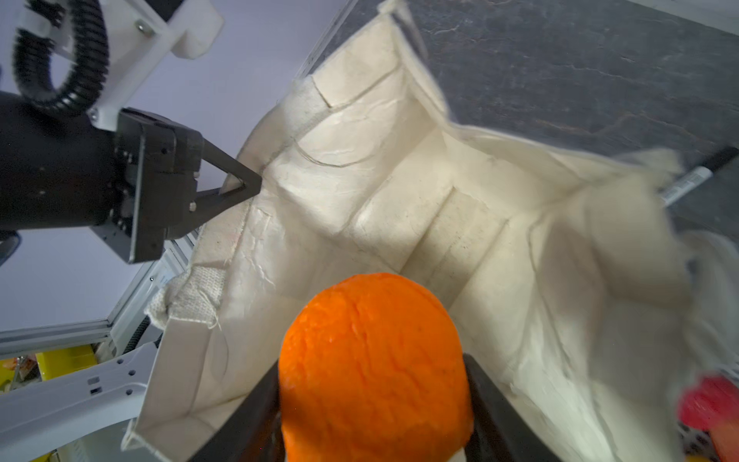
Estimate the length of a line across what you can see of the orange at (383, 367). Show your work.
Actual size ≈ 5.5 cm
Endpoints: (278, 367), (464, 367)
Size in pixels = 464 - 278 = 186 px
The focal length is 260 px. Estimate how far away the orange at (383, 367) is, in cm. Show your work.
Distance = focal length * actual size / size in pixels = 260 * 5.5 / 186 = 7.7 cm
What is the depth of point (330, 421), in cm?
6.6
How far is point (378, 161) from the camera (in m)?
0.23
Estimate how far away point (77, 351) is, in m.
0.56
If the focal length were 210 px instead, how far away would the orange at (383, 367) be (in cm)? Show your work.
Distance = focal length * actual size / size in pixels = 210 * 5.5 / 186 = 6.2 cm
